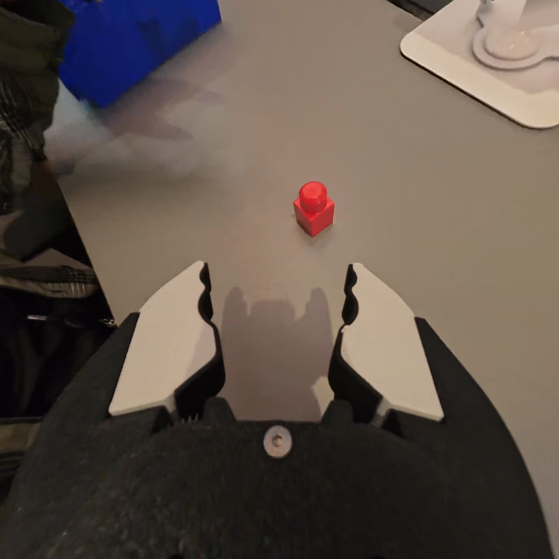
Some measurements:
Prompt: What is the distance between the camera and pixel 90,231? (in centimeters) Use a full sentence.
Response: Looking through the camera, pixel 90,231 is about 33.5 centimeters away.

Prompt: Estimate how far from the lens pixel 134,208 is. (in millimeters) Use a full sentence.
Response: Pixel 134,208 is at a depth of 332 millimeters.

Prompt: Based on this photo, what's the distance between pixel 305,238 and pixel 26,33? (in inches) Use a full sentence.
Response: The straight-line distance between pixel 305,238 and pixel 26,33 is 13.1 inches.

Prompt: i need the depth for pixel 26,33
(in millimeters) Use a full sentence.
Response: Looking through the camera, pixel 26,33 is about 224 millimeters away.

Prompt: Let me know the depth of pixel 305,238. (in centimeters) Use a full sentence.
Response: Relative to the camera, pixel 305,238 sits at a depth of 27.6 centimeters.

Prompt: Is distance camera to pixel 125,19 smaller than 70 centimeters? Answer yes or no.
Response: Yes

